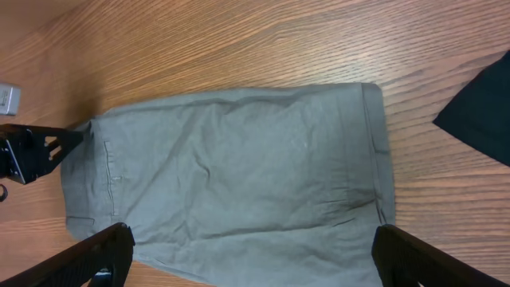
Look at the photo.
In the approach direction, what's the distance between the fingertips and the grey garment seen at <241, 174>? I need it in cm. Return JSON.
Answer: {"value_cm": 23.7}
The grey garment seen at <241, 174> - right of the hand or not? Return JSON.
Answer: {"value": false}
